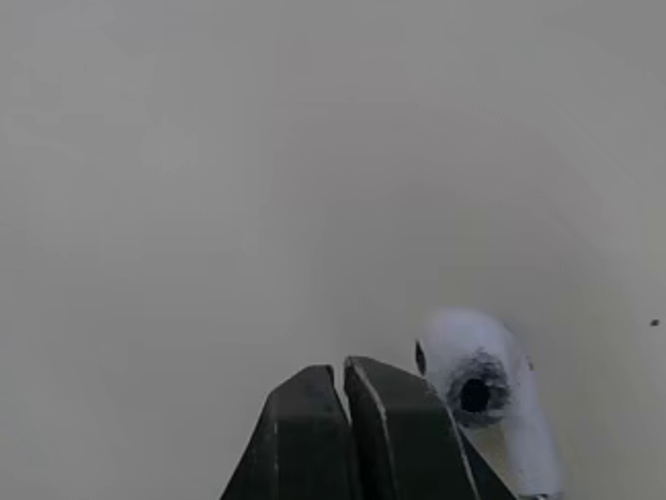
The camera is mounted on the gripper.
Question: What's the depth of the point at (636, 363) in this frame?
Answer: 11.3 cm

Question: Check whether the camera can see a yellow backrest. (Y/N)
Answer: N

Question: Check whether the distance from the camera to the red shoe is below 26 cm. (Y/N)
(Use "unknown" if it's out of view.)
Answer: unknown

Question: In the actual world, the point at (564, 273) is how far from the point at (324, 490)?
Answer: 6.1 cm

